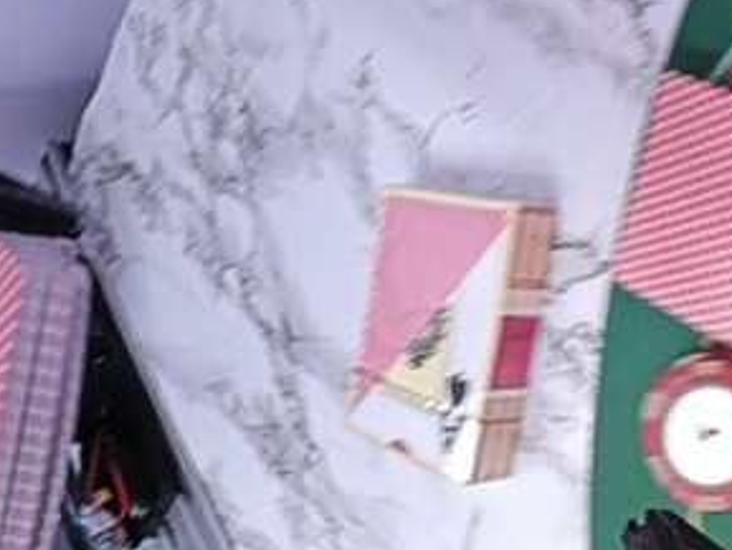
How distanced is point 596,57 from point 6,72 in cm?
46.8

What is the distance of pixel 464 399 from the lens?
0.905 ft

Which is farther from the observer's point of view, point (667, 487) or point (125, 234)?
point (125, 234)

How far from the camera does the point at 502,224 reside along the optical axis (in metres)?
0.27

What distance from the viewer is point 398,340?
11.81 inches

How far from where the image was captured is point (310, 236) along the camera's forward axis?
1.232ft

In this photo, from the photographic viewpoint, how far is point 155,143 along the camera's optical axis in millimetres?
495

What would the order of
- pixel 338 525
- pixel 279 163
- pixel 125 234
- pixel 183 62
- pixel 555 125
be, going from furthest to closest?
pixel 125 234 > pixel 183 62 > pixel 279 163 > pixel 338 525 > pixel 555 125

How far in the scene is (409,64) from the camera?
333mm

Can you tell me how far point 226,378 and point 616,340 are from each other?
221mm

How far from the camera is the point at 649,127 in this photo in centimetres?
25.1

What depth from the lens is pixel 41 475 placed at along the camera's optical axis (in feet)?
0.49

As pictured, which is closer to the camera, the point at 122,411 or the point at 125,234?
the point at 122,411

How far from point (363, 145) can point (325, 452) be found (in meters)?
0.13

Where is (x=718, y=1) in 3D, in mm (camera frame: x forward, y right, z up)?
(230, 103, 74)

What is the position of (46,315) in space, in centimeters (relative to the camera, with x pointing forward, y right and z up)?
(14.2, -5.4, -0.8)

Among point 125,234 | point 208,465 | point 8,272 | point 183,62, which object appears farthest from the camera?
point 125,234

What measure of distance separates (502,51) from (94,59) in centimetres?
41.4

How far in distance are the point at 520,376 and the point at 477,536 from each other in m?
0.06

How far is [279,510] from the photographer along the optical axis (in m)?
0.38

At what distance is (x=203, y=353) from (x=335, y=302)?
108mm

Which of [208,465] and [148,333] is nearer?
[208,465]

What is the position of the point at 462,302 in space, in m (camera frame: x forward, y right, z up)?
(0.280, 0.031, -0.009)
